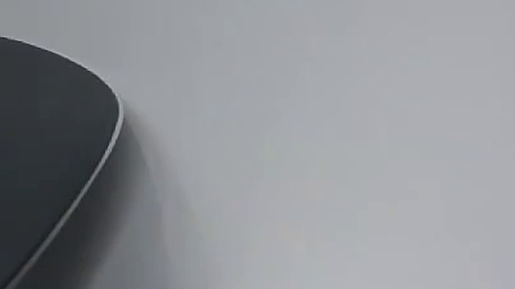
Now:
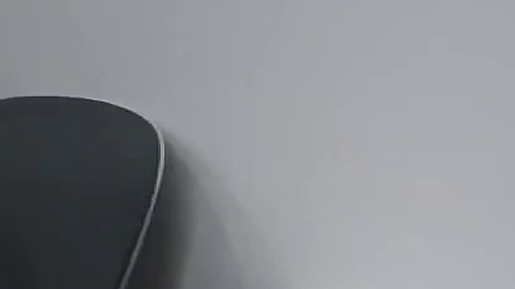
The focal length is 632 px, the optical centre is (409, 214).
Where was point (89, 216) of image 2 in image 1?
[16, 175]
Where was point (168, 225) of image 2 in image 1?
[101, 206]
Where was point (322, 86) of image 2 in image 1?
[311, 99]
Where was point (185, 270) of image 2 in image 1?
[106, 259]
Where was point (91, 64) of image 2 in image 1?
[64, 20]
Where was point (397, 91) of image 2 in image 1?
[389, 122]
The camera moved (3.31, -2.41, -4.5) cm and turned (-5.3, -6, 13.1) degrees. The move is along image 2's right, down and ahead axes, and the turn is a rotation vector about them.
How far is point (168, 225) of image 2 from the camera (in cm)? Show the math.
Same point in image 1: (101, 206)
Lens distortion: small
With the camera's turn undone = (101, 206) rotated by (5.3, 6, -13.1) degrees = (178, 209)
Parallax in y = 209 - 225 = -16 px
Pixels from centre = 209 - 214 = -5 px
Depth = (focal length * move down - pixels from centre * move ahead) / parallax = (632 * (-2.41) - (-5) * (-4.5)) / (-16) = (-1523.12 - 22.5) / (-16) = -1545.62 / (-16) = 96.6 cm
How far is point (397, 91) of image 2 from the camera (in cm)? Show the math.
Same point in image 1: (389, 122)
Lens distortion: small
With the camera's turn undone = (389, 122) rotated by (5.3, 6, -13.1) degrees = (427, 61)
Parallax in x = 427 - 397 = 30 px
Pixels from centre = 427 - 409 = 18 px
Depth = (focal length * move right - pixels from centre * move ahead) / parallax = (632 * 3.31 - 18 * (-4.5)) / 30 = (2091.92 - (-81)) / 30 = 2172.92 / 30 = 72.4 cm
